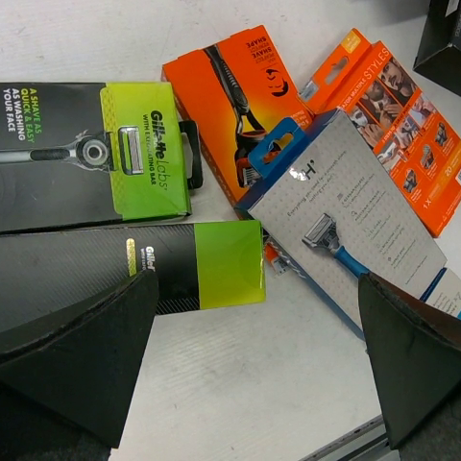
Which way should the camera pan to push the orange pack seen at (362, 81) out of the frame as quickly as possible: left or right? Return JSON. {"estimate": "left"}
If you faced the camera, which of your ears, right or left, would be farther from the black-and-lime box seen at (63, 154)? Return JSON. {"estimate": "left"}
